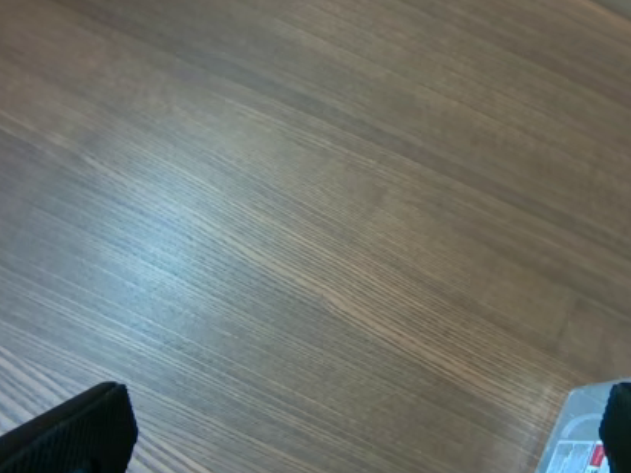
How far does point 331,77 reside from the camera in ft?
1.320

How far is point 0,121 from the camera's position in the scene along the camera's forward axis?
0.381m

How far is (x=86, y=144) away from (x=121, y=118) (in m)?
0.031

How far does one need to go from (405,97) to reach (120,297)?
259 millimetres

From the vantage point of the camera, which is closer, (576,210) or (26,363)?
(26,363)

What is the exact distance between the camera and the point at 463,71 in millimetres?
409

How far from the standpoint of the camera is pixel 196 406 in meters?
0.323

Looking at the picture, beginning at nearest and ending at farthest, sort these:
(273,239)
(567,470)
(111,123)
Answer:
(567,470) < (273,239) < (111,123)

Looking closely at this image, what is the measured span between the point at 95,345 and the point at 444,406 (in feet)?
0.751

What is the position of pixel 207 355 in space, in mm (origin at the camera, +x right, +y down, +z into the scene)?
(-69, 77, 332)

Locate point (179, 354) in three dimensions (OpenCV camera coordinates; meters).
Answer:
(-0.086, 0.076, 0.333)

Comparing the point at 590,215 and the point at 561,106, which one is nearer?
the point at 590,215

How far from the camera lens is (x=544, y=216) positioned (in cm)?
36.9

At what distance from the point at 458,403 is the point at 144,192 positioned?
0.262 m

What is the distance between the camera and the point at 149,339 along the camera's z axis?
0.335 meters

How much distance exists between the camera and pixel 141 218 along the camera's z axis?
361mm

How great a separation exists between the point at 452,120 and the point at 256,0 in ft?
0.635

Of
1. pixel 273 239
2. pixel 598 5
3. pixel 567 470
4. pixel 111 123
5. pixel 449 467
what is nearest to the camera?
pixel 567 470

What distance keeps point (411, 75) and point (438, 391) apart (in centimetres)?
25.0

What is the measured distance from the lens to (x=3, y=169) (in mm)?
370

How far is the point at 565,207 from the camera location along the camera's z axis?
37.2cm

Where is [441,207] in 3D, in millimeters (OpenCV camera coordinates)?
(96, -22, 369)

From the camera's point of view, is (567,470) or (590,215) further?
(590,215)
